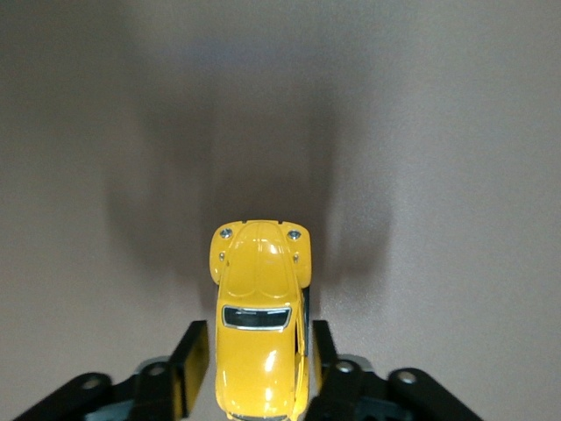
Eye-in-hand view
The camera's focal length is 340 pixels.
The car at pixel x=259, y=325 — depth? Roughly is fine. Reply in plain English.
The estimated depth of the car at pixel x=259, y=325 from the camera is 13 centimetres.
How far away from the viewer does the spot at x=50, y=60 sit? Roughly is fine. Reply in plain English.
The camera's distance to the spot at x=50, y=60 comes out to 16 centimetres.
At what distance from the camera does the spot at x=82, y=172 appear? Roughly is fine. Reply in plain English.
The spot at x=82, y=172 lies at roughly 17 centimetres from the camera.
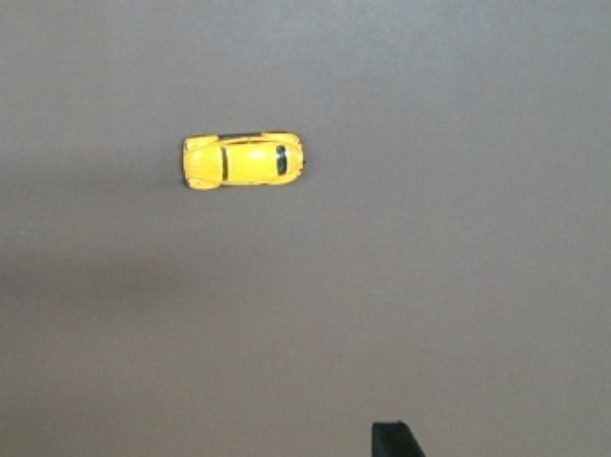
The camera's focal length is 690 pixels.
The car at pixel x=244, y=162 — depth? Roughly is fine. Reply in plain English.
The estimated depth of the car at pixel x=244, y=162 from the camera is 58 centimetres.
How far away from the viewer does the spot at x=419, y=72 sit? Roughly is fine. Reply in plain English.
The camera's distance to the spot at x=419, y=72 comes out to 62 centimetres.
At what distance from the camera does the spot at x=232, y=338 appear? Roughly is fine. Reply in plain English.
The spot at x=232, y=338 lies at roughly 66 centimetres from the camera.
